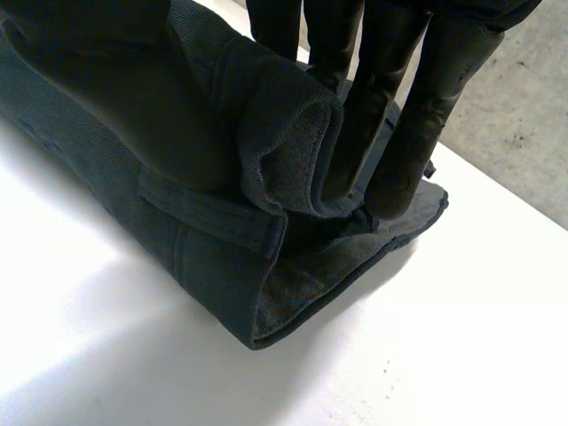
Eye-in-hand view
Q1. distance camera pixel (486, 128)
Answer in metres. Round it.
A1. 0.60

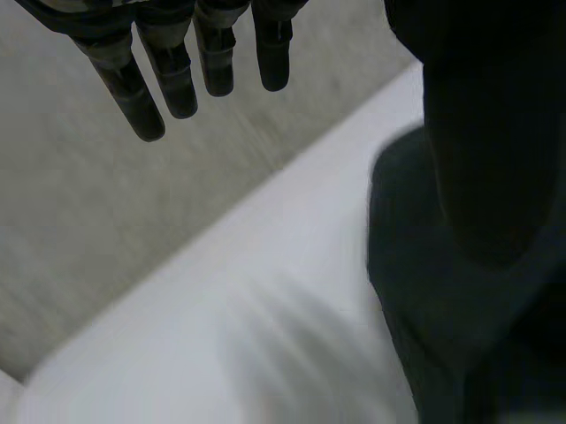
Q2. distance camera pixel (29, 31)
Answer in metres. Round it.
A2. 0.49

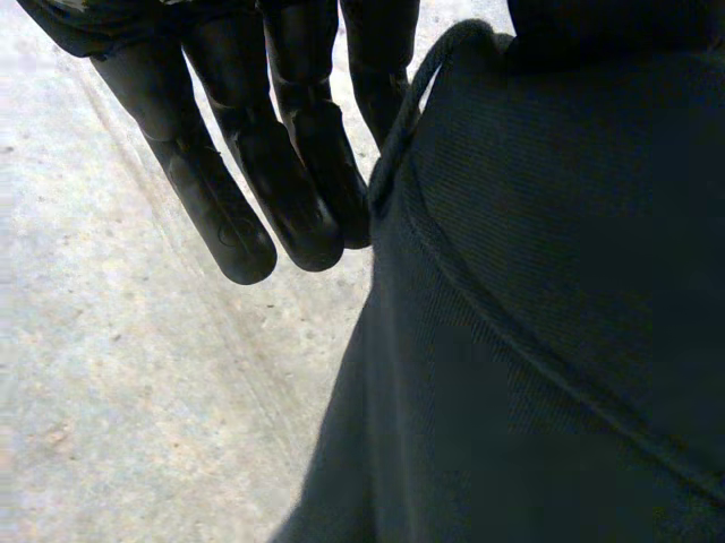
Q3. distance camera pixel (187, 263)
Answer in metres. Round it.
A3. 0.67

